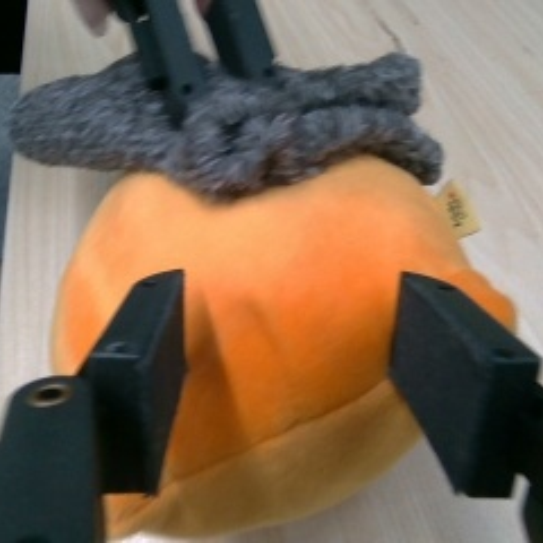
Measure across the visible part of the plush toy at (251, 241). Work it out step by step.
True size: about 11.1 cm
Opposite edges: (204, 97), (337, 501)
Size in pixels = sqrt((337 - 204)^2 + (501 - 97)^2) = 425 px
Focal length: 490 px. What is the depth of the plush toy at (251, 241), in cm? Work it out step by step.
Distance = focal length * true size / size in pixels = 490 * 11.1 / 425 = 12.8 cm
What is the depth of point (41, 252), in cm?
24.8
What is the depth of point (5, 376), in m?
0.208
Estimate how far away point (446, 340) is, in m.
0.076
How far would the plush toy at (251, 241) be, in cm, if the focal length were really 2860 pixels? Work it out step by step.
Distance = focal length * true size / size in pixels = 2860 * 11.1 / 425 = 74.7 cm
